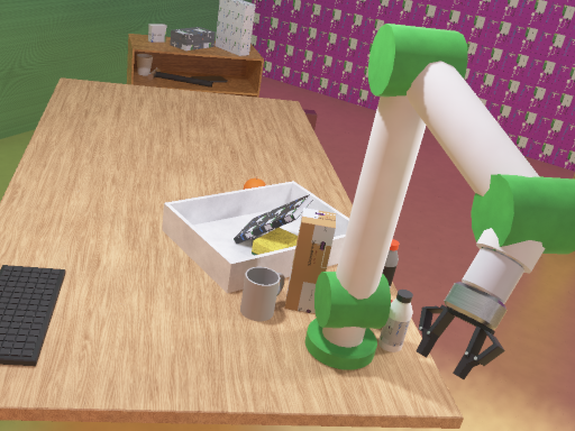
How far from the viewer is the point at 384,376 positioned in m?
1.26

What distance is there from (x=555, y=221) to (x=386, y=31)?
0.37m

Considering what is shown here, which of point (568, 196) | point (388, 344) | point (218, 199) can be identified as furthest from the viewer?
point (218, 199)

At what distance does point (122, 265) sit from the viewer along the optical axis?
57.36 inches

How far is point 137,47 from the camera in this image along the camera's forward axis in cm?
275.8

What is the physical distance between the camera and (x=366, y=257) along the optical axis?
1.17m

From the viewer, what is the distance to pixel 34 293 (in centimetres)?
128.6

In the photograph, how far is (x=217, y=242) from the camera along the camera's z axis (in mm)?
1608

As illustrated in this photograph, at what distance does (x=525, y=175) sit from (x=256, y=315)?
630 mm

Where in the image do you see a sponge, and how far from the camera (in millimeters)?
(274, 241), 1581 millimeters

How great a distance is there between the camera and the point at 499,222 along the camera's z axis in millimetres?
903

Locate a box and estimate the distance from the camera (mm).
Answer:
(310, 258), 1350 mm

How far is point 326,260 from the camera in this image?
4.429 feet

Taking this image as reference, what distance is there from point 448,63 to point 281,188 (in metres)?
0.85

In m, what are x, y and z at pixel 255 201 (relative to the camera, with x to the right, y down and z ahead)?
(-0.086, -0.037, 1.765)

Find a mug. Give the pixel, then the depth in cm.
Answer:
(259, 295), 132.5 cm

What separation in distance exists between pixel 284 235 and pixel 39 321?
630mm

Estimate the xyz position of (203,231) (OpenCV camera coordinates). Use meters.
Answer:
(-0.209, 0.041, 1.647)

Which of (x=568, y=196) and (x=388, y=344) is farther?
(x=388, y=344)

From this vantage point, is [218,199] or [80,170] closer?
[218,199]
